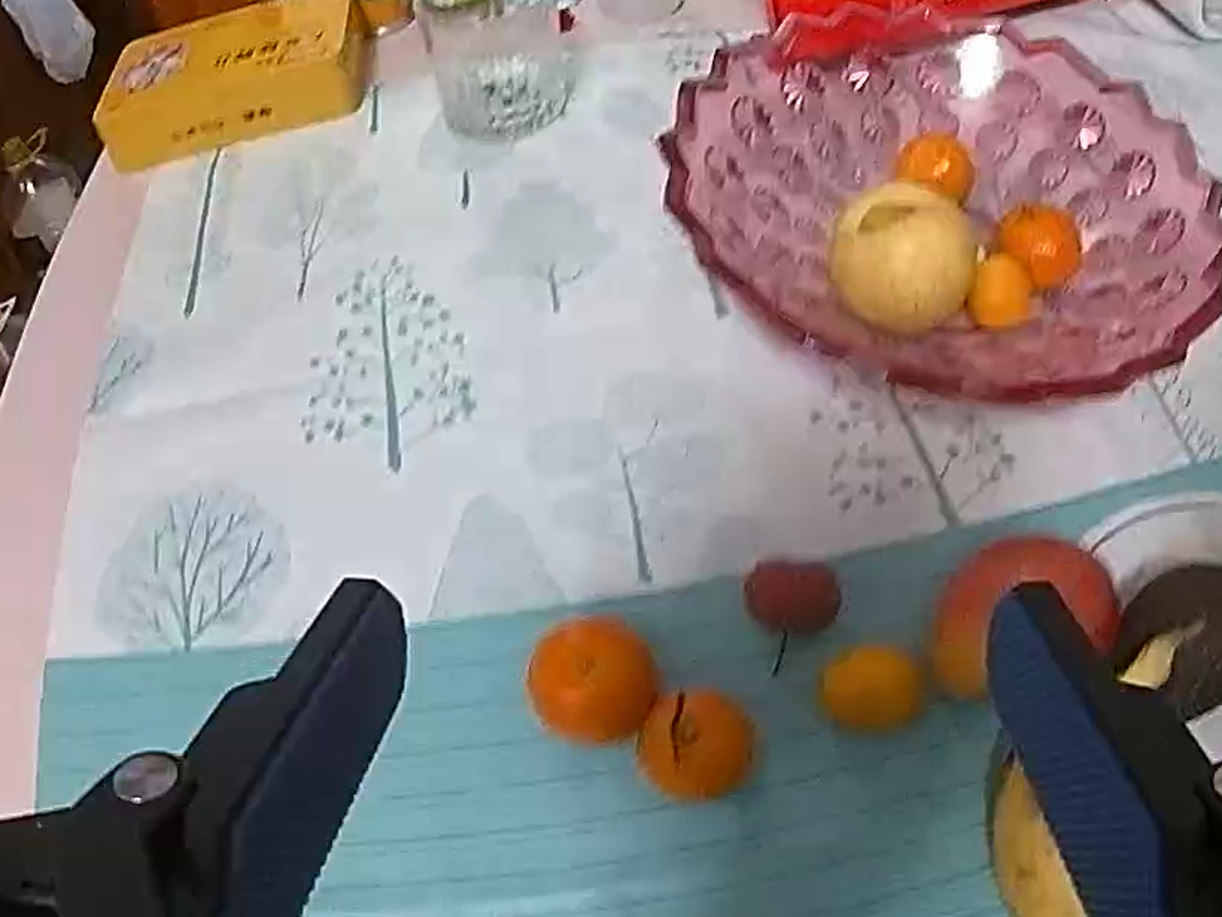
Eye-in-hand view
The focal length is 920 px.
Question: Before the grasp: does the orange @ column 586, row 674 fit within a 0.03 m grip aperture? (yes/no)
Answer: No

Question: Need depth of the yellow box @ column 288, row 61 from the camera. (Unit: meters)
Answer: It's 0.517 m away.

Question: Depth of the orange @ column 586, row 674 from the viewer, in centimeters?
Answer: 29.5 cm.

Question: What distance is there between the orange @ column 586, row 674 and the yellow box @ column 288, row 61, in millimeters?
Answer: They're about 425 mm apart.

